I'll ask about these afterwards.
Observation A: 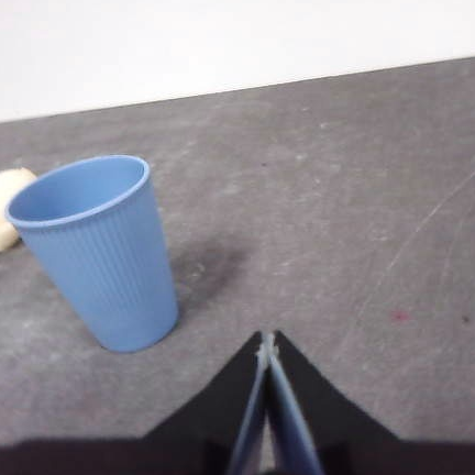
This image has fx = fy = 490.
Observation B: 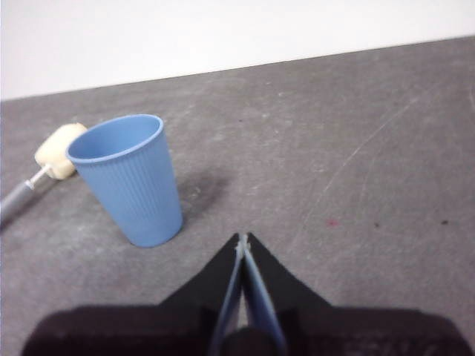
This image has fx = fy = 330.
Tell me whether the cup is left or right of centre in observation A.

Left.

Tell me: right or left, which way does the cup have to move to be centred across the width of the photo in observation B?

Right.

